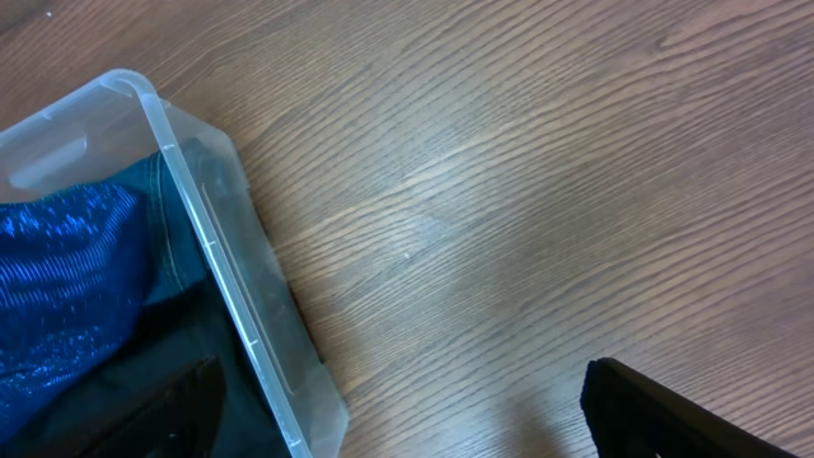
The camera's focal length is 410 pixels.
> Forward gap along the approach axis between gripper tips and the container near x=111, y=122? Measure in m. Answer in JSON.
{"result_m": 0.289}
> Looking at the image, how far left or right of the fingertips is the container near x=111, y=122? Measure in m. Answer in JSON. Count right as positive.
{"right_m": -0.257}
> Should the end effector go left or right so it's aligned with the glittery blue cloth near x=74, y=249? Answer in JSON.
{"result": "left"}
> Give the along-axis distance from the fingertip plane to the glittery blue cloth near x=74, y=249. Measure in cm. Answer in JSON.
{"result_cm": 21.9}
